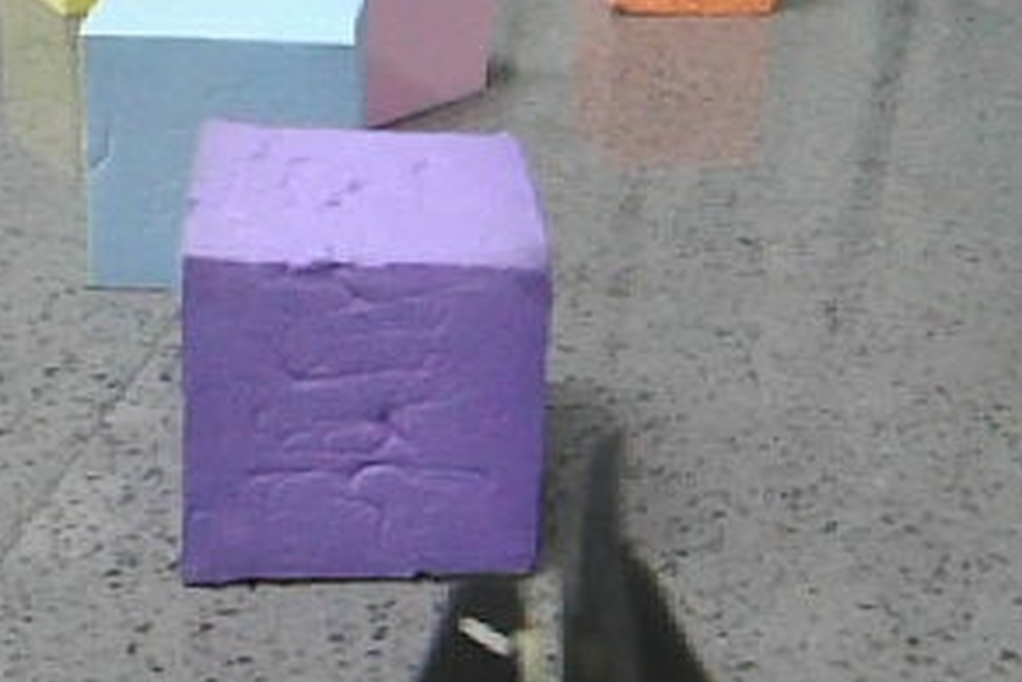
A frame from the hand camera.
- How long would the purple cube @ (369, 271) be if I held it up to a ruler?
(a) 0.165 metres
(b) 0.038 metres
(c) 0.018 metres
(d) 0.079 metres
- d
